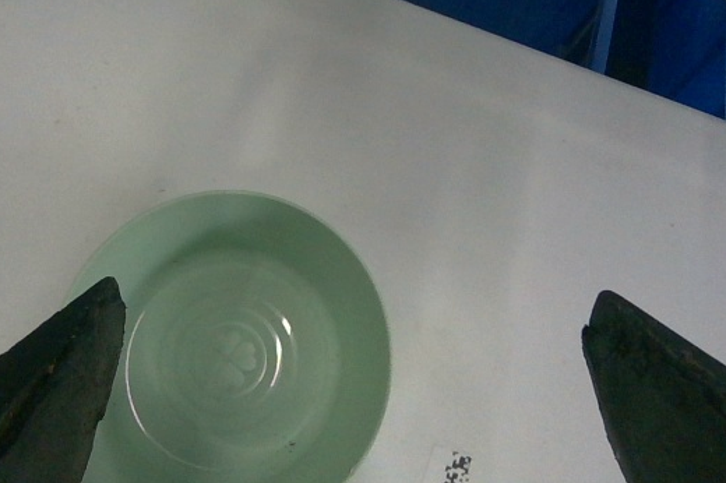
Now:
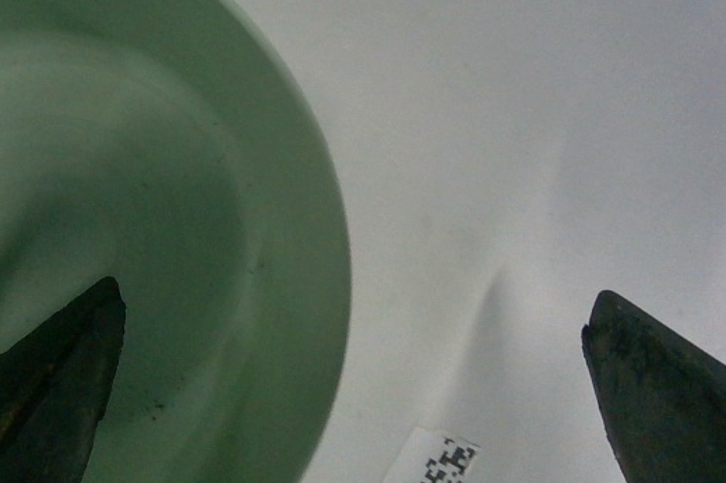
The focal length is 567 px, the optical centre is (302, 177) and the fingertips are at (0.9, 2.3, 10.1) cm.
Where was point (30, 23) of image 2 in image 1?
[220, 244]
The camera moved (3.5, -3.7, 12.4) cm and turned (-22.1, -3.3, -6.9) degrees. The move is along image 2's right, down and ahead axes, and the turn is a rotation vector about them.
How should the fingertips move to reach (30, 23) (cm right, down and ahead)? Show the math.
Match in image 1: (220, 244)
Lens distortion: small
Without the rotation = (220, 244) rotated by (22.1, 3.3, 6.9) degrees = (257, 13)
Parallax in x = 257 - 30 = 227 px
Pixels from centre = 257 - 302 = -45 px
Depth = (focal length * move right - pixels from centre * move ahead) / parallax = (567 * 3.5 - (-45) * 12.4) / 227 = (1984.5 - (-558)) / 227 = 2542.5 / 227 = 11.2 cm
Right of the camera = (x - centre x) * depth / focal length = (30 - 302) * 11.2 / 567 = -5.4 cm
Down from the camera = (y - centre y) * depth / focal length = (23 - 177) * 11.2 / 567 = -3.0 cm
From the fingertips = (right, down, depth) - fingertips = (-5.4, -3.0, 11.2) - (0.9, 2.3, 10.1) = (-6.3, -5.3, 1.1) cm
Is that point where the fingertips would close? no
